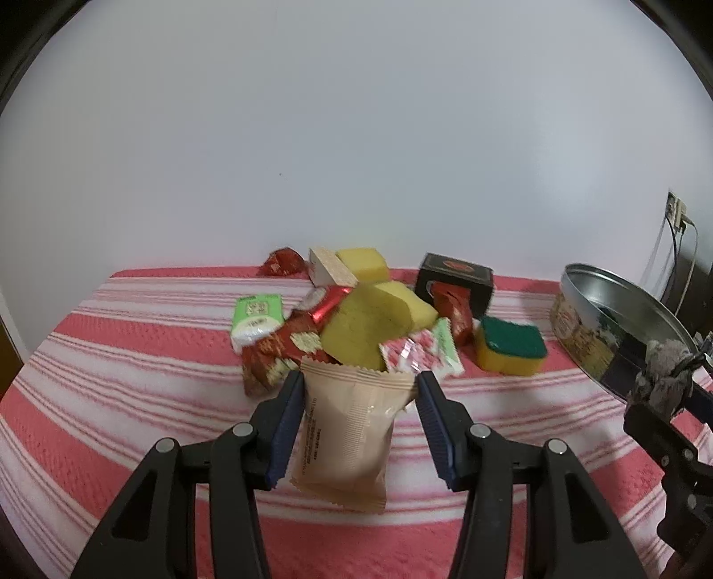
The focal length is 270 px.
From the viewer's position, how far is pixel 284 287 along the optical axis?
13.43 inches

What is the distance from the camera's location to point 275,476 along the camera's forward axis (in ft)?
0.22

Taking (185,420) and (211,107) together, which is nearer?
(185,420)

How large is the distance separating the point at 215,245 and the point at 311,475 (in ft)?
1.26

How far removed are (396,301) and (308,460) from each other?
0.477 ft

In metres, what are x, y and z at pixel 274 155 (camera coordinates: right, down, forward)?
(-0.111, -0.200, 0.316)

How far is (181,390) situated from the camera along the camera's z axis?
0.19m

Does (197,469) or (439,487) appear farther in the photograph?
(439,487)

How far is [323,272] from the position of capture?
30.5cm

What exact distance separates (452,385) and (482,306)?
0.378 ft

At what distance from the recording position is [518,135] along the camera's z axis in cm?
29.3

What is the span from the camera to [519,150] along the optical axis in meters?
0.31

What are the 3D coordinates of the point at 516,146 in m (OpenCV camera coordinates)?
(0.229, -0.231, 0.303)

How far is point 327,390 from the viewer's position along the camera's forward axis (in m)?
0.10

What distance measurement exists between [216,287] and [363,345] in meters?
0.24

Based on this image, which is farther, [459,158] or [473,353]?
[459,158]

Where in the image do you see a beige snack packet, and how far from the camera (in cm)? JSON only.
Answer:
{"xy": [352, 441], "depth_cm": 9.5}

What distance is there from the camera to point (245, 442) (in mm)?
70
